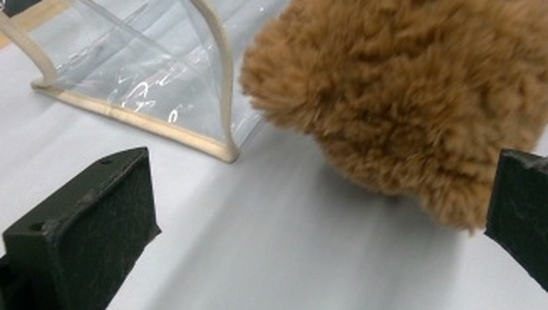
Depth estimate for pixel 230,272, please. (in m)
approx. 0.206 metres
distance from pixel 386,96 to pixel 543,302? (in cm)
approx. 13.6 centimetres
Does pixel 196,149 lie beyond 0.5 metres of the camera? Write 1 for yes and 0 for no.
0
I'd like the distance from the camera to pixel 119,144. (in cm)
approx. 27.3 centimetres
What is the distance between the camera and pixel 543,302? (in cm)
approx. 17.8 centimetres
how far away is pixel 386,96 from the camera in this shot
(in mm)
approx. 145 millimetres
